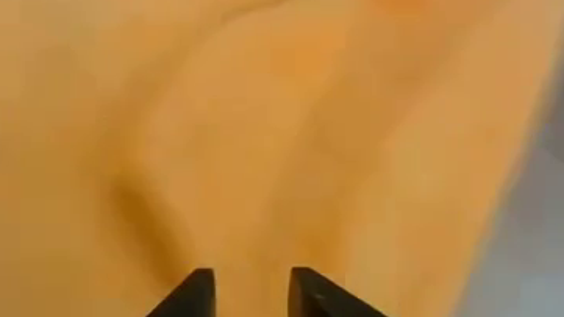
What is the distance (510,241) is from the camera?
21.7 centimetres

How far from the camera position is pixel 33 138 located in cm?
14.7

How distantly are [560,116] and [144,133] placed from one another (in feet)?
0.679

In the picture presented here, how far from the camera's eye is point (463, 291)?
0.634 ft

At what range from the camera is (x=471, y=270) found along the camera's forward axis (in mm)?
199

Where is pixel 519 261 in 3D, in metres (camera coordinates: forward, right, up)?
(0.214, 0.093, -0.042)

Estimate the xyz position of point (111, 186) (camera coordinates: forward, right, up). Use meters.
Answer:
(0.149, -0.052, -0.008)

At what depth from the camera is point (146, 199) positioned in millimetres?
151

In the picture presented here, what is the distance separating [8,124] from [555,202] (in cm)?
22.4

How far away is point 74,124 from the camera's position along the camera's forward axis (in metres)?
0.155

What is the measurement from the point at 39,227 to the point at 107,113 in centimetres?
4.5

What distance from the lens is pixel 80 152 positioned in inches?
5.95

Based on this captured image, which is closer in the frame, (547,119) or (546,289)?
(546,289)

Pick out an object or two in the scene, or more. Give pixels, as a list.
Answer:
- little open (250, 291)

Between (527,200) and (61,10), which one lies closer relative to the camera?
(61,10)

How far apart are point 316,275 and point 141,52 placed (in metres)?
0.113

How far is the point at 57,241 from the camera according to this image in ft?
0.444

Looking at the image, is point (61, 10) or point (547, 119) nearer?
point (61, 10)
